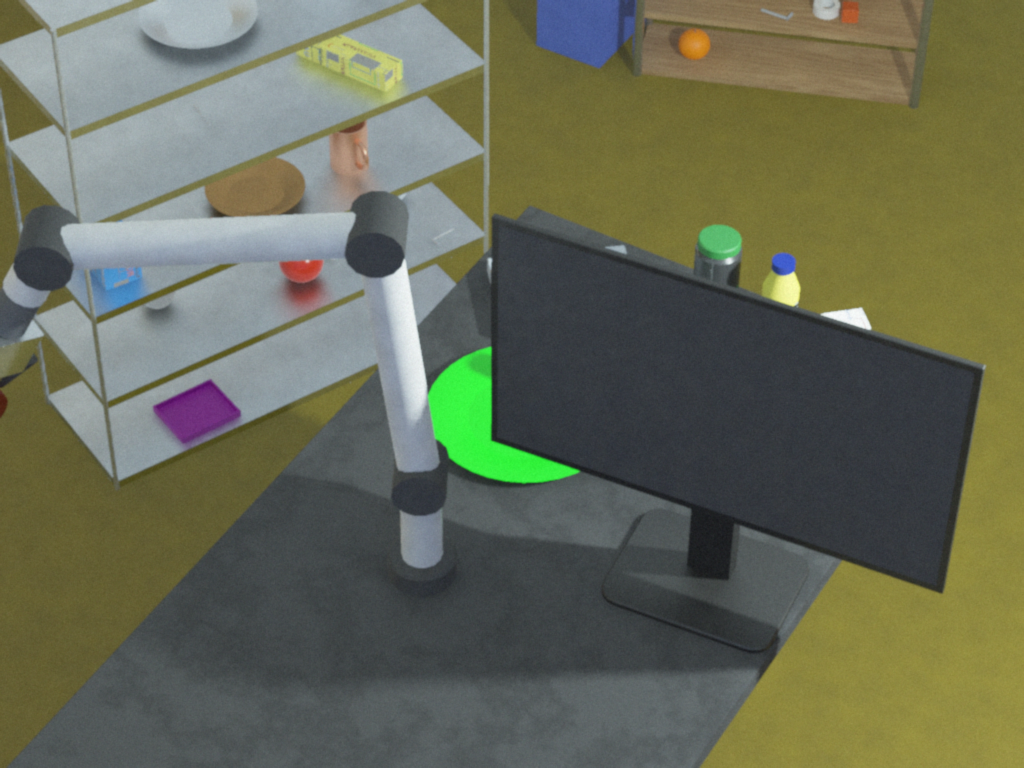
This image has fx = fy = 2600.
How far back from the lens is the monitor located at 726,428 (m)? 2.97
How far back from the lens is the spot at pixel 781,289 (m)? 3.37
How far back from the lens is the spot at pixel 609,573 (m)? 3.16
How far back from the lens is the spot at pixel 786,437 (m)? 2.94
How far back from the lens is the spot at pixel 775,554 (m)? 3.19
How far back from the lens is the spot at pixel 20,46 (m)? 4.05
